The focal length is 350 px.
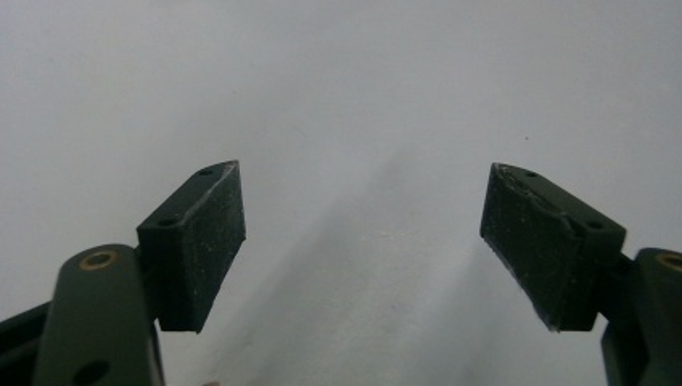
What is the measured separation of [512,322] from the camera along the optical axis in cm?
13.4

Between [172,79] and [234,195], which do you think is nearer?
[234,195]

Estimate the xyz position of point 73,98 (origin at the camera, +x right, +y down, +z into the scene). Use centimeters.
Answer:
(-13.5, -4.8, 17.5)

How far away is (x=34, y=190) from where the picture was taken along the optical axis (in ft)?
0.512

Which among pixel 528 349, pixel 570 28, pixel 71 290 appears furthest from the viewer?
pixel 570 28

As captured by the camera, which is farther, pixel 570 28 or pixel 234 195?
pixel 570 28

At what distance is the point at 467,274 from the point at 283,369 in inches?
3.15

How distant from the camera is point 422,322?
13.4 cm

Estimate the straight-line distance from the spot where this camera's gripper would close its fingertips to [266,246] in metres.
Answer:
0.059

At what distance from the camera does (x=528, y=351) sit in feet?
0.427

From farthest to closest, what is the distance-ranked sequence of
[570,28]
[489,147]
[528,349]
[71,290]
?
1. [570,28]
2. [489,147]
3. [528,349]
4. [71,290]

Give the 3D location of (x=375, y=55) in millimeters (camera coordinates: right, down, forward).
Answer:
(18, -72, 183)

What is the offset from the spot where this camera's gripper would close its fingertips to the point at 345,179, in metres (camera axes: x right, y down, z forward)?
(-0.003, -0.002, 0.050)

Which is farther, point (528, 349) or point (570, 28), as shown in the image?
point (570, 28)

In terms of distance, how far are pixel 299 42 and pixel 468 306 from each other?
0.502ft

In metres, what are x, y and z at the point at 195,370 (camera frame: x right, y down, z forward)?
(-0.054, 0.066, 0.128)

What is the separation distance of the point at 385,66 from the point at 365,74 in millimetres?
11

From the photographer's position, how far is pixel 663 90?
0.175 m

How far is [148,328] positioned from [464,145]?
0.147 meters

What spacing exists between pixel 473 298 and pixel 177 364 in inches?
4.56

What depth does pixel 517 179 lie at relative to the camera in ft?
0.307

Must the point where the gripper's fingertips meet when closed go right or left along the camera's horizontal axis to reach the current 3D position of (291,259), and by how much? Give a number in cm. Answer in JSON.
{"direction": "left", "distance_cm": 2.5}

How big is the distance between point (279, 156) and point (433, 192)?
0.236 feet

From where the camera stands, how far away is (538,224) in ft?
0.273

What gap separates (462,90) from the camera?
0.175 meters

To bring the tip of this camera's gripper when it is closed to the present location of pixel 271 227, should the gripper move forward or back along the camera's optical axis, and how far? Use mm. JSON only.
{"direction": "forward", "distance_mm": 41}

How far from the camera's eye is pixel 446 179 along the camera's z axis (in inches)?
6.19
